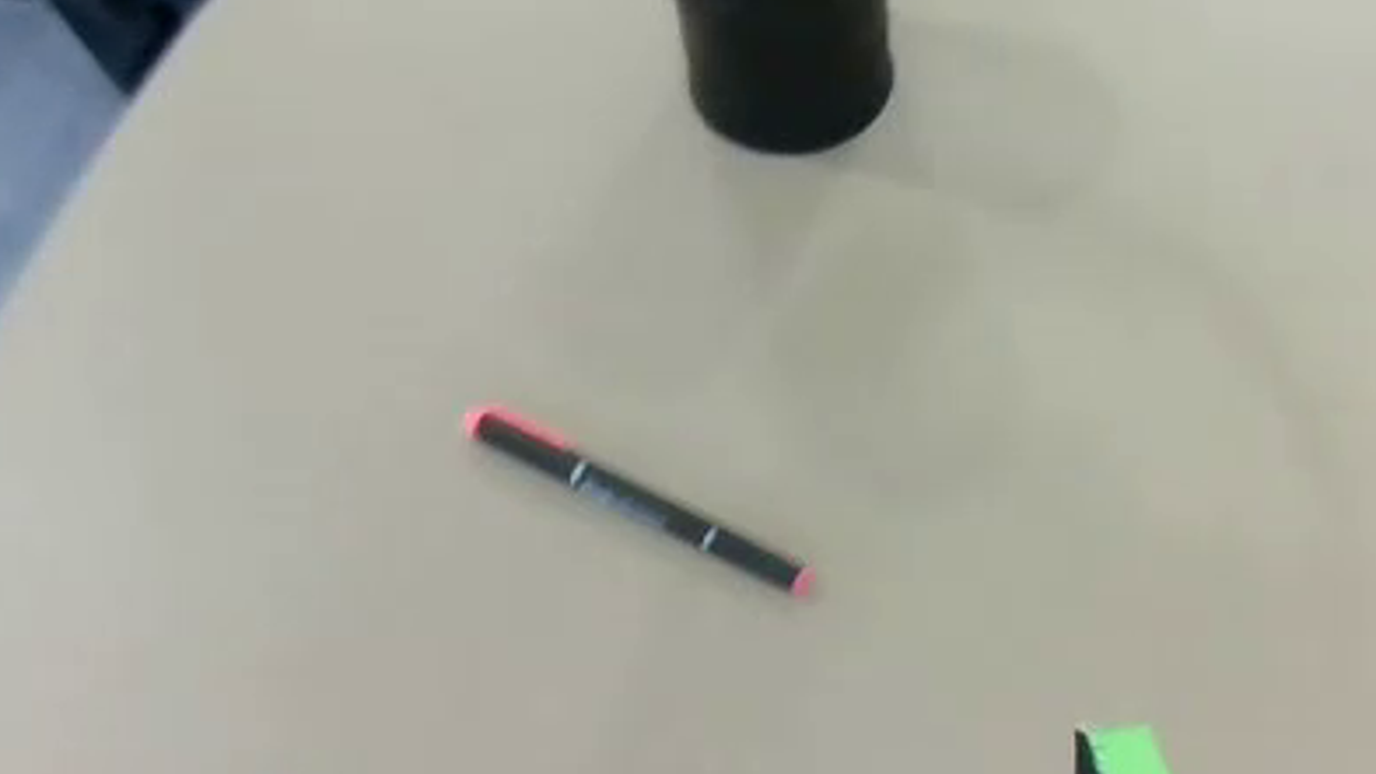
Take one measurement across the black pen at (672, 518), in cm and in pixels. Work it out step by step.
Actual size: about 13.8 cm
Edge pixels: (469, 413), (811, 590)
Apparent size = sqrt((811 - 469)^2 + (590 - 413)^2) = 385 px
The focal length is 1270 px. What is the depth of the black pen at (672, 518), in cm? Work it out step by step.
Depth = focal length * actual size / apparent size = 1270 * 13.8 / 385 = 45.5 cm
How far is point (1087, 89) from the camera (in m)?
0.480
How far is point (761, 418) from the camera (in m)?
0.447
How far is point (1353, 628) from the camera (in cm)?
39.1
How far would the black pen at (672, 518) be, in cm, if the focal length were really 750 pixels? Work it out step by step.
Depth = focal length * actual size / apparent size = 750 * 13.8 / 385 = 26.9 cm
